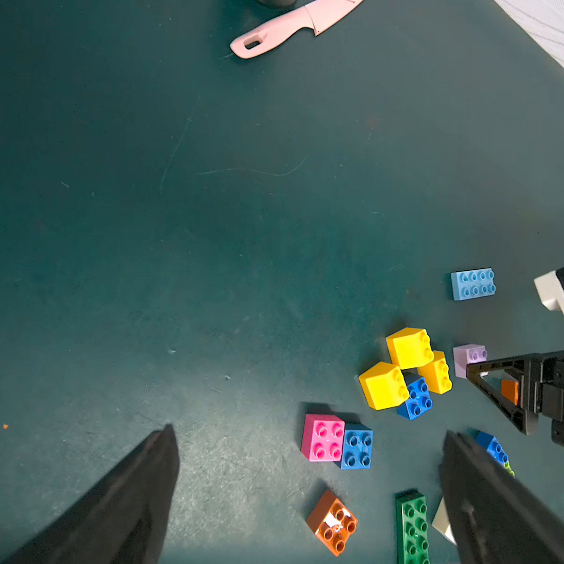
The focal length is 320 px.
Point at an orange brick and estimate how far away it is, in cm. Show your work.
Pixel: (332, 521)
Opposite edges: (316, 505), (348, 539)
Apparent size = sqrt((348 - 316)**2 + (539 - 505)**2) = 47 px
True size ~ 3.9 cm
Distance from the camera = focal length * true size / apparent size = 320 * 3.9 / 47 = 26.6 cm
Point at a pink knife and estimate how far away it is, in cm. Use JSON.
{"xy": [266, 34], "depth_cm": 29.5}
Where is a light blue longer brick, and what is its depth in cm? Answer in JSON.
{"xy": [473, 283], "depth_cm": 37.9}
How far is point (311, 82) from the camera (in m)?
0.318
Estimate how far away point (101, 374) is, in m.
0.225
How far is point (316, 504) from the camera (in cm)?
28.3
